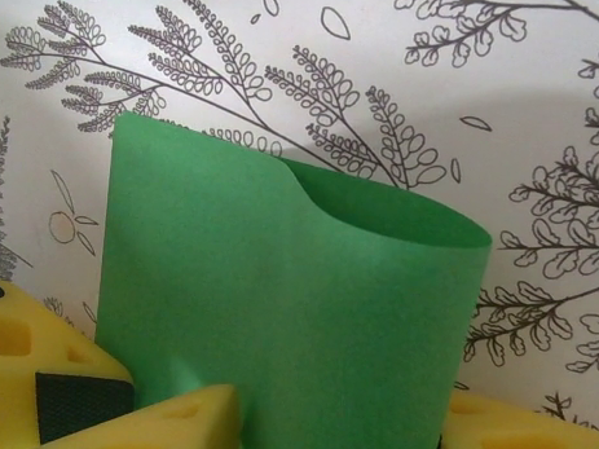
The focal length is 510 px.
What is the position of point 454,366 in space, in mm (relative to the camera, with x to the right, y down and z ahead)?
(21, 19, 69)

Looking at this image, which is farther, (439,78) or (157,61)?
(157,61)

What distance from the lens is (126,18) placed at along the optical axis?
10.5 centimetres

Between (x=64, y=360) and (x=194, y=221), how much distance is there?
0.043 meters

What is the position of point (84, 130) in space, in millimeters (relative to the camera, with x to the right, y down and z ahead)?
(-48, -21, 115)

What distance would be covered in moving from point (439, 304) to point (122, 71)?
82 mm

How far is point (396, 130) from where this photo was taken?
8.4 cm

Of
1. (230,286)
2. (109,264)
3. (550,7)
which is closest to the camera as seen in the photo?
(550,7)

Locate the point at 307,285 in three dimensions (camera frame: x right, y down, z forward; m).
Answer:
(0.001, 0.009, 0.072)

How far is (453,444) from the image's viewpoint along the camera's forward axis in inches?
2.67

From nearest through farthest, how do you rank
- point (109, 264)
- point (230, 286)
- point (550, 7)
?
1. point (550, 7)
2. point (230, 286)
3. point (109, 264)

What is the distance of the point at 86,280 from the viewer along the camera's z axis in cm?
12.3

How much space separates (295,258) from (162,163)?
0.136 feet

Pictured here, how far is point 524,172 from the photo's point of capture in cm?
7.6

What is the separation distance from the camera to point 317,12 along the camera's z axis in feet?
0.284

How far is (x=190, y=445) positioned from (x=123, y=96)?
0.073 metres

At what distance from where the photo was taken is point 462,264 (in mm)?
63

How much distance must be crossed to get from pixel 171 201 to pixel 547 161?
69mm

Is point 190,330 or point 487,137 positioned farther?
point 190,330

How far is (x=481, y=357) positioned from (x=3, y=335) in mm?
99

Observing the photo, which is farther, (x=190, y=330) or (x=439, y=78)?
(x=190, y=330)

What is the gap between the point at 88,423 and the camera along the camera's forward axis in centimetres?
11.8

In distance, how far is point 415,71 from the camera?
81mm
